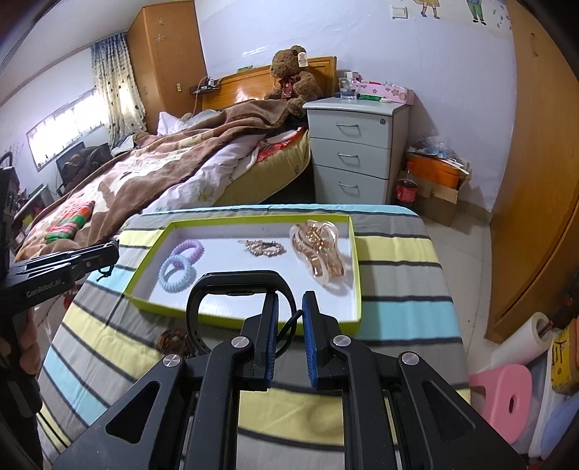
Question: I need to know if the tabletop located at 398,318 is closer than 50 centimeters to the camera. Yes or no?
Answer: Yes.

Question: Estimate the camera's range to the pale blue coil located at 176,277. Measure in centimeters.
Answer: About 27.4 centimeters.

Question: Depth reading at the lilac coil located at 188,249? Measure in centimeters.
Answer: About 31.5 centimeters.

Question: What distance is the tray located at 356,275 from the camera at? Measure in centimeters.
Answer: About 21.0 centimeters.

Question: Find which of point 171,204 and point 123,282 lies farther from the camera.
Answer: Point 171,204.

Question: Range to point 278,120? Measure in centimeters.
Answer: About 97.7 centimeters.

Question: Find out if point 252,287 is farther than 23 centimeters from the camera
Yes or no?
Answer: No.

Question: i need the depth for point 330,337
Measure in centimeters.
Answer: About 7.9 centimeters.

